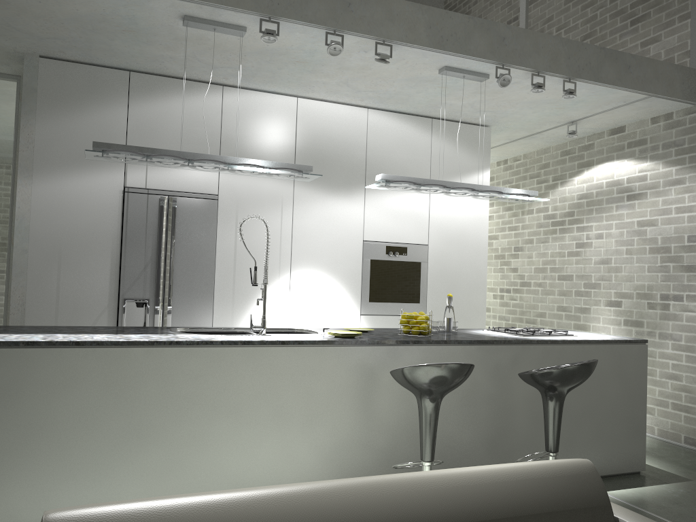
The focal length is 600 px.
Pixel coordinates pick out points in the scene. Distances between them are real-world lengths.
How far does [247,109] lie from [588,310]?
4.03 metres

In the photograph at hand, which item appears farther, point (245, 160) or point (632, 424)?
point (632, 424)

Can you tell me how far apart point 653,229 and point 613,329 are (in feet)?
3.54

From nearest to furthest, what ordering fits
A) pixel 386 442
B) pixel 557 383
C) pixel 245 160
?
pixel 557 383 → pixel 386 442 → pixel 245 160

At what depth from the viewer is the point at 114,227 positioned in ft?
16.0

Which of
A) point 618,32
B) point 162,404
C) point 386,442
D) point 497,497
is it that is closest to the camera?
point 497,497

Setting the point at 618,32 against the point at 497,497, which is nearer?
the point at 497,497

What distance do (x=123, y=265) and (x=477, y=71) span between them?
3198mm

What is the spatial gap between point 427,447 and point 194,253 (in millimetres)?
2721

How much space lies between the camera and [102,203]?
483cm

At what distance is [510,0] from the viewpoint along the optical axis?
789cm

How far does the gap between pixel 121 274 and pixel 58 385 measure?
197cm

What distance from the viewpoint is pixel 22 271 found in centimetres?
461

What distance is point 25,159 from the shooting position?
463 cm

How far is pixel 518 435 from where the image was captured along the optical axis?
4005mm

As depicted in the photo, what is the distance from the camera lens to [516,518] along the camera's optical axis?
1.93 metres

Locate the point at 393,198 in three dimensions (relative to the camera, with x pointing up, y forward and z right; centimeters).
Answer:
(61, 581, 44)

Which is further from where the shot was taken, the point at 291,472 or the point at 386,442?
the point at 386,442

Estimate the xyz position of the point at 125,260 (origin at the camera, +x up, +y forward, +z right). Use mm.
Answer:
(3, 4852, -1792)

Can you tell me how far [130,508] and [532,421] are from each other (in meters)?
3.09

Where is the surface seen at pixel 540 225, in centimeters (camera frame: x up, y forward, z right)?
(41, 712, 228)

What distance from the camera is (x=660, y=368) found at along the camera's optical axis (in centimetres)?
551

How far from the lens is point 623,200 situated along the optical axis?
6.00 metres
